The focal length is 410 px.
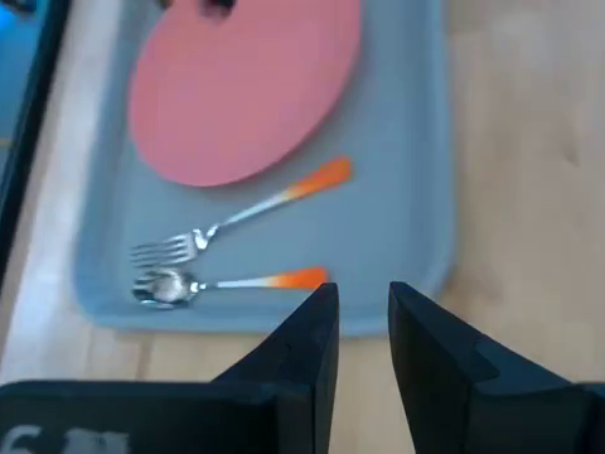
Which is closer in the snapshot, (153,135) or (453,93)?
(453,93)

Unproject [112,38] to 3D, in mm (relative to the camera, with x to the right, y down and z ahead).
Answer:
(-235, -234, 517)

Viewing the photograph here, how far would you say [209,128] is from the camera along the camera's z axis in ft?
1.273

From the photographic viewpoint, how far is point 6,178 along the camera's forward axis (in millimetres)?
509

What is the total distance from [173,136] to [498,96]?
0.291 metres

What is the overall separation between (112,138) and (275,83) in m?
0.206

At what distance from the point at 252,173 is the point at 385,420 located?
21.0 centimetres

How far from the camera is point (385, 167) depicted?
30.7 cm

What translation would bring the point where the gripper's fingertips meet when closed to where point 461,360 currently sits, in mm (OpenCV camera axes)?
(10, 1, -45)

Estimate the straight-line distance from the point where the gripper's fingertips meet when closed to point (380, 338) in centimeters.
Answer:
18.0

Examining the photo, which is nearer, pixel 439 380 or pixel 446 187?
pixel 439 380

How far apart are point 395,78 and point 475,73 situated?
0.061 metres

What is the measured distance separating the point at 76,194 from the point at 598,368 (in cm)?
50.0

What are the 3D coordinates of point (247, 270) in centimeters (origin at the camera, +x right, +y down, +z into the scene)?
(-4.4, 3.6, 33.7)

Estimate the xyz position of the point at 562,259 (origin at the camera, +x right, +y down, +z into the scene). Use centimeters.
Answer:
(15.9, 2.0, 23.9)

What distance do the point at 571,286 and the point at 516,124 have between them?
11.4cm

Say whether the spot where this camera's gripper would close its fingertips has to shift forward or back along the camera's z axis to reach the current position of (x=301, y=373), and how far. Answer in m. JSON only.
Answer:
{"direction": "back", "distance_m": 0.048}

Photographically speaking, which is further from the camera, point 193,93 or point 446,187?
point 193,93

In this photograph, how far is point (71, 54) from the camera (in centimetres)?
55.1

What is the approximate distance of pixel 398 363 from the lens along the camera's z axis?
93 mm

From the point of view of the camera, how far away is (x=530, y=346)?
236 mm

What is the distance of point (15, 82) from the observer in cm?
245.1

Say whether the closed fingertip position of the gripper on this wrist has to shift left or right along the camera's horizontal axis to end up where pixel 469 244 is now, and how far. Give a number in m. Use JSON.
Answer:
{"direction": "right", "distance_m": 0.096}

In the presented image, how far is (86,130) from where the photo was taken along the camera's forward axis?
49.0cm

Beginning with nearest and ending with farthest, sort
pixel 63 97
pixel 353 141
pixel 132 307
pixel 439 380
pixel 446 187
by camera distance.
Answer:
pixel 439 380, pixel 446 187, pixel 353 141, pixel 132 307, pixel 63 97

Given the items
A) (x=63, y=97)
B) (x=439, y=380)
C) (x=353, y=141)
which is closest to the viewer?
(x=439, y=380)

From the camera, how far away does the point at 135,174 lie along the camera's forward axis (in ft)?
1.413
